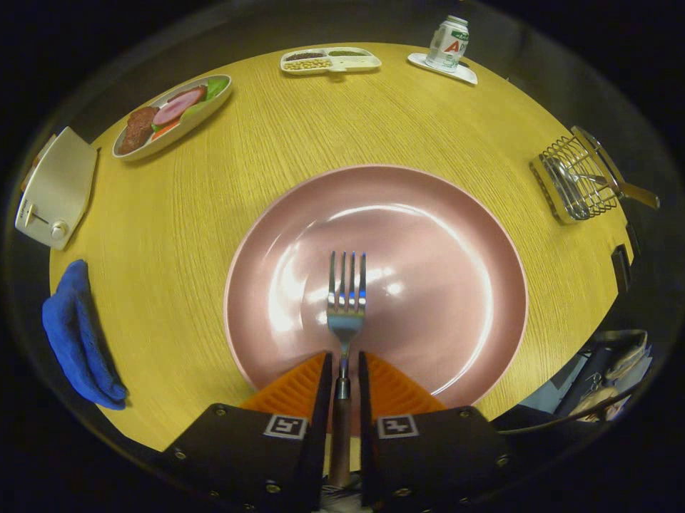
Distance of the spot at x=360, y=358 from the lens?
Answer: Around 13.1 cm.
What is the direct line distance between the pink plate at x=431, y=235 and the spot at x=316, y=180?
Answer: Around 8.9 cm.
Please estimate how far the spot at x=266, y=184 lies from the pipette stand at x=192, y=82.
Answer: Pipette stand not visible.
